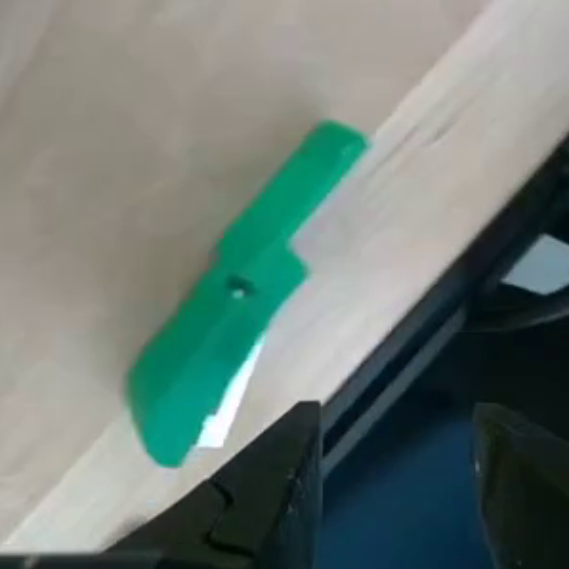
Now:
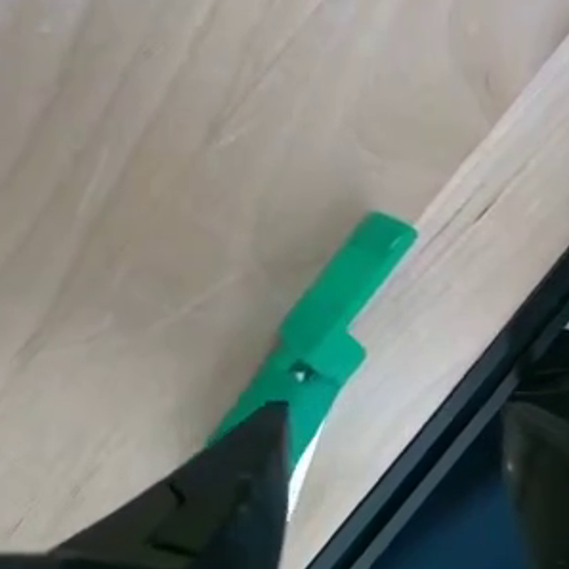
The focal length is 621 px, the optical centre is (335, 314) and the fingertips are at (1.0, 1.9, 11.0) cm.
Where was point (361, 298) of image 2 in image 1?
[307, 210]
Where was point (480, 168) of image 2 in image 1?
[442, 83]
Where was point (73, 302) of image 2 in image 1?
out of view
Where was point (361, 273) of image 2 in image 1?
[310, 186]
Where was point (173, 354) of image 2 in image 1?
[97, 263]
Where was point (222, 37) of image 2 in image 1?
out of view
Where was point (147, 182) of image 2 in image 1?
[69, 61]
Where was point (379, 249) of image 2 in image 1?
[330, 158]
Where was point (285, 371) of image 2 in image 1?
[222, 288]
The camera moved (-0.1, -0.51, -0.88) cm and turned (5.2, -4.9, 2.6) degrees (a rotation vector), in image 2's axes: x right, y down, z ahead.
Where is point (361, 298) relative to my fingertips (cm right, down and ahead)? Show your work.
Match in image 1: (307, 210)
Lens distortion: small
Without the rotation = (307, 210) rotated by (-5.2, 4.9, -2.6) degrees = (357, 267)
Parallax in y = 267 - 298 = -31 px
Pixels from centre = 267 - 314 = -47 px
Depth = (focal length × move down - pixels from centre × move ahead) / parallax = (621 × (-0.51) - (-47) × (-0.88)) / (-31) = (-316.71 - 41.36) / (-31) = -358.07 / (-31) = 11.6 cm
Right of the camera = (x - centre x) × depth / focal length = (361 - 335) × 11.6 / 621 = 0.5 cm
Down from the camera = (y - centre y) × depth / focal length = (298 - 314) × 11.6 / 621 = -0.3 cm
From the fingertips = (right, down, depth) - fingertips = (0.5, -0.3, 11.6) - (1.0, 1.9, 11.0) = (-0.5, -2.2, 0.6) cm
Is that point where the fingertips would close? no
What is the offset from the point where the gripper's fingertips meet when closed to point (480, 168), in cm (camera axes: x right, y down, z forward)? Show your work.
Match in image 1: (442, 83)
Lens distortion: small
Without the rotation = (442, 83) rotated by (-5.2, 4.9, -2.6) degrees = (484, 136)
Parallax in y = 136 - 168 = -32 px
Pixels from centre = 136 - 314 = -178 px
Depth = (focal length × move down - pixels from centre × move ahead) / parallax = (621 × (-0.51) - (-178) × (-0.88)) / (-32) = (-316.71 - 156.64) / (-32) = -473.35 / (-32) = 14.8 cm
Right of the camera = (x - centre x) × depth / focal length = (480 - 335) × 14.8 / 621 = 3.5 cm
Down from the camera = (y - centre y) × depth / focal length = (168 - 314) × 14.8 / 621 = -3.5 cm
From the fingertips = (right, down, depth) - fingertips = (3.5, -3.5, 14.8) - (1.0, 1.9, 11.0) = (2.5, -5.4, 3.8) cm
Is that point where the fingertips would close? no
